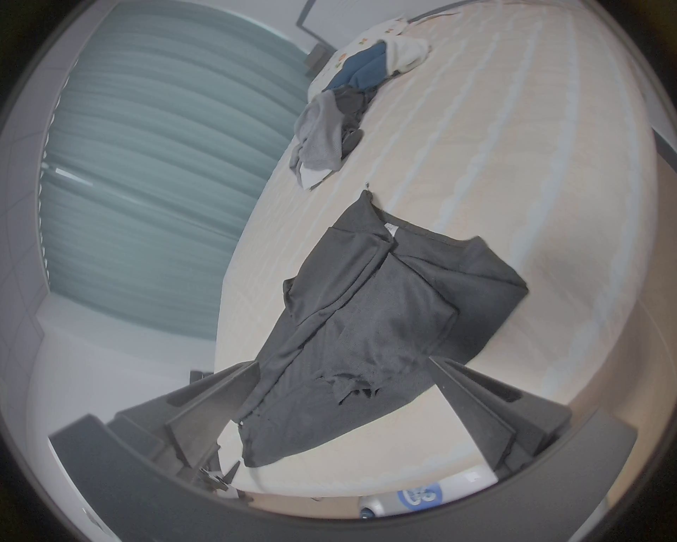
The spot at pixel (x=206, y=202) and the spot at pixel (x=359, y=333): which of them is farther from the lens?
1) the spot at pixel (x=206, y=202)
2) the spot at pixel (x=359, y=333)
1
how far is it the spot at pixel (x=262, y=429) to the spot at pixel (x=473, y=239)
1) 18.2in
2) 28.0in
1
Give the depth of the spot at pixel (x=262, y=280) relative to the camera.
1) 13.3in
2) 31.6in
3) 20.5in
3
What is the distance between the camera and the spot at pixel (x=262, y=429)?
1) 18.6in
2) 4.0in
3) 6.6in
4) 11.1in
4
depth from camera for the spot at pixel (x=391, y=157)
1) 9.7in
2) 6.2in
1
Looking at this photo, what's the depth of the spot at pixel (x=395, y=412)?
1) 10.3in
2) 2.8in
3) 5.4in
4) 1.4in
3
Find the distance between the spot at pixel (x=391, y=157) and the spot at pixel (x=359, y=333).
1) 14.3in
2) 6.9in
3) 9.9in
3
